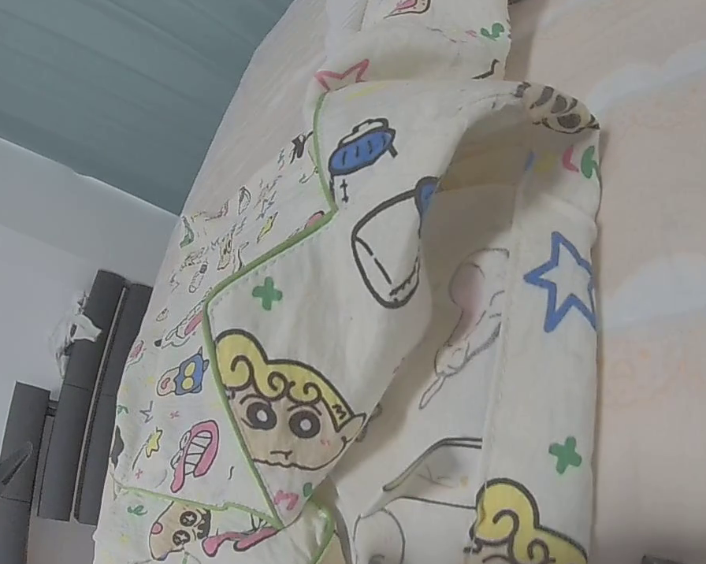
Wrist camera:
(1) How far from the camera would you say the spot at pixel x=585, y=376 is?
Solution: 8.0 cm
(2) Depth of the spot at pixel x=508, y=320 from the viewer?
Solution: 9.3 cm
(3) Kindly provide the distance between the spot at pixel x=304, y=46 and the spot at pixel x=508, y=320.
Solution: 59.7 cm
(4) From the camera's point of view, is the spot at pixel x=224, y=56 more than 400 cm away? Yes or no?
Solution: No
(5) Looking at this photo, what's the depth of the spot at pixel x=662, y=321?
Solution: 7.4 cm
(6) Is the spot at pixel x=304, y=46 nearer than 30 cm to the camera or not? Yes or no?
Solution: No
